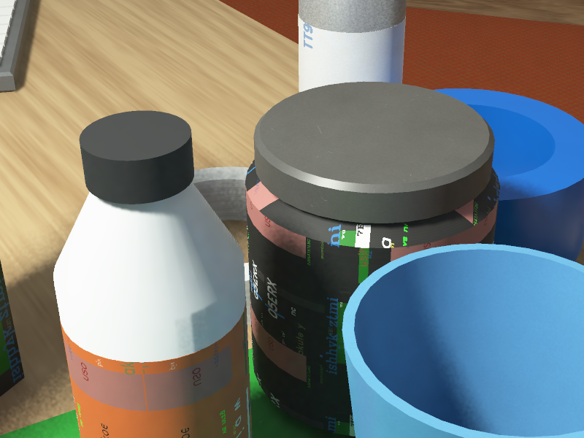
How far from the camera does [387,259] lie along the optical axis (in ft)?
1.001

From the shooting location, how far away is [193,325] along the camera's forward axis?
0.263 metres

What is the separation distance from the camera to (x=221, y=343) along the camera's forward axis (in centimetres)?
27.4

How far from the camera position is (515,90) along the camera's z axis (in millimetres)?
2419

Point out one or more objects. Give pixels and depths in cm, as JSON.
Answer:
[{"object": "bottle", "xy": [152, 291], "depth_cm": 25.7}]

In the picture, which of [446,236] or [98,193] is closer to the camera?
[98,193]

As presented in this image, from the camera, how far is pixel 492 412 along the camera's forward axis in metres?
0.295

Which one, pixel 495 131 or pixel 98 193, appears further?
pixel 495 131

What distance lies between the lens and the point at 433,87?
7.991ft

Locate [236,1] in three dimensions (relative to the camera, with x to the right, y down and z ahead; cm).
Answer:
(-17.3, -68.2, 300.8)

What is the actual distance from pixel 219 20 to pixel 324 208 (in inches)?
18.25

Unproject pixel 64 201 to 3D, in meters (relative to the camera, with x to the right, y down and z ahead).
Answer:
(-0.120, -0.009, 0.508)

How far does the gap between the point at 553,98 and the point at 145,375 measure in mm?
2241

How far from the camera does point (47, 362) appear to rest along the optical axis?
396 mm

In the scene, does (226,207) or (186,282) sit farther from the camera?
(226,207)

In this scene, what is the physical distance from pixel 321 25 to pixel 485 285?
0.751ft

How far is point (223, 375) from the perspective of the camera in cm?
28.0

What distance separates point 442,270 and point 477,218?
0.156 feet
